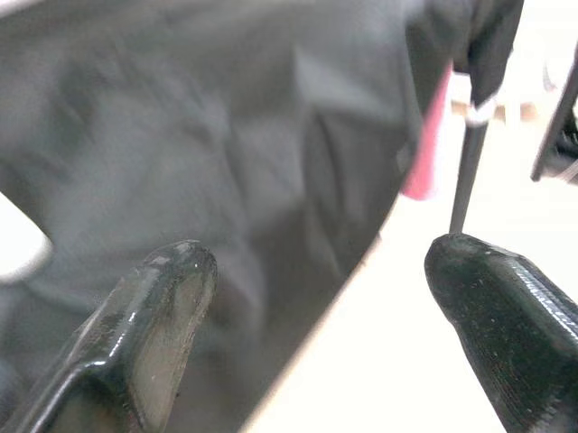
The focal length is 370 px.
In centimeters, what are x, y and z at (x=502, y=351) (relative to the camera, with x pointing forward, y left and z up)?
(7.0, -4.1, -2.6)

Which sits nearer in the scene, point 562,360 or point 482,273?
point 562,360

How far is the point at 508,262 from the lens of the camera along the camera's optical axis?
7.3 cm

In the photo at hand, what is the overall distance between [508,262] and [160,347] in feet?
0.228

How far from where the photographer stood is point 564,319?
6.0 centimetres

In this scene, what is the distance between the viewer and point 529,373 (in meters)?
0.063

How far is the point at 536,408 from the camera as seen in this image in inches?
2.43

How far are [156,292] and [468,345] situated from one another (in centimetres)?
6.7

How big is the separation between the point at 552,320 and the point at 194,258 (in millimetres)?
71

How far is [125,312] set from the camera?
0.064 m

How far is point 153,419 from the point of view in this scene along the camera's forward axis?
0.209 feet

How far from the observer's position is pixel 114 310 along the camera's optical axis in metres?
0.063

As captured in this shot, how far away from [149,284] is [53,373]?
0.021 meters

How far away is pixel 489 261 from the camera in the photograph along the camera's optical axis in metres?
0.076

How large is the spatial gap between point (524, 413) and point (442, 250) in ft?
0.128

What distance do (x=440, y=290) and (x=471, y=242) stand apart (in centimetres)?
1.6

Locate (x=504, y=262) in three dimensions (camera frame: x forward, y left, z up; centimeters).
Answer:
(7.4, -4.3, -0.9)

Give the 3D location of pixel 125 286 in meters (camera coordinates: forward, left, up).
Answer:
(0.069, 0.031, -0.013)

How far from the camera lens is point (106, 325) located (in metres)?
0.061
